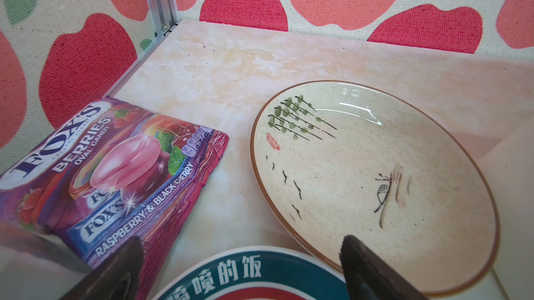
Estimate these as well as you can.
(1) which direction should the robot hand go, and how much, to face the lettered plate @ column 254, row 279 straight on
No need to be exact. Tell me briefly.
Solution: 1 cm right and 5 cm down, then it's aligned.
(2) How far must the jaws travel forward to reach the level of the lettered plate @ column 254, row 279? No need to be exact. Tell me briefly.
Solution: 1 cm in the pointing direction.
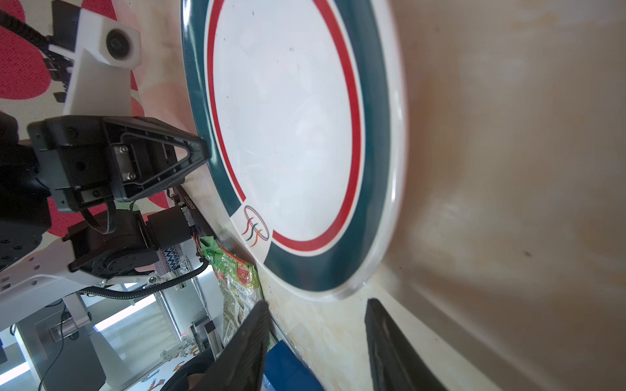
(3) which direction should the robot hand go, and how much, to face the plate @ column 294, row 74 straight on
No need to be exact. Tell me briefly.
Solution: 1 cm left and 9 cm up, then it's aligned.
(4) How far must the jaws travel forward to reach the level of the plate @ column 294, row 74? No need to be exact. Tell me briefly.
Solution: 4 cm in the pointing direction.
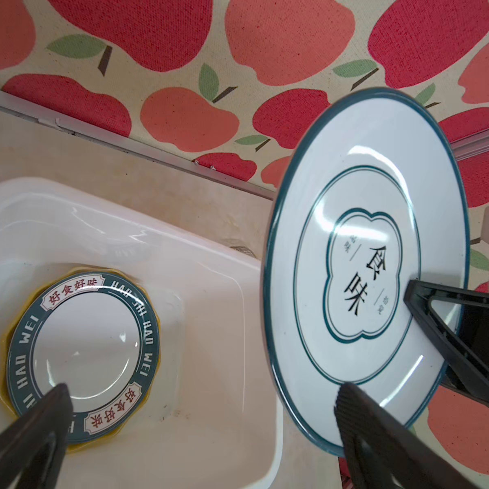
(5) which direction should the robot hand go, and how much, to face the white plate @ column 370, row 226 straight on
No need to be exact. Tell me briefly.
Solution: 10 cm right and 2 cm up, then it's aligned.
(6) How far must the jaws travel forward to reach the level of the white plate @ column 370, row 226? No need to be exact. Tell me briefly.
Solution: 9 cm in the pointing direction.
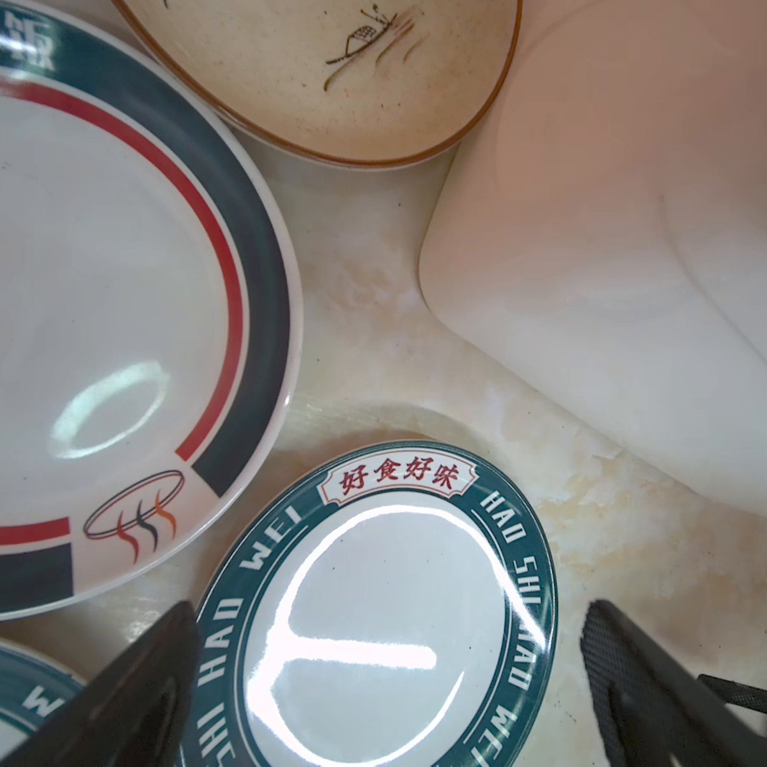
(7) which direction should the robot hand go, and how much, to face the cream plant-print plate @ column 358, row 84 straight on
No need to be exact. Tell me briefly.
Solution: 2 cm left and 11 cm up, then it's aligned.
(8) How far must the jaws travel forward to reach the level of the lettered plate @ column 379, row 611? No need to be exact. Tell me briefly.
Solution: 7 cm in the pointing direction.
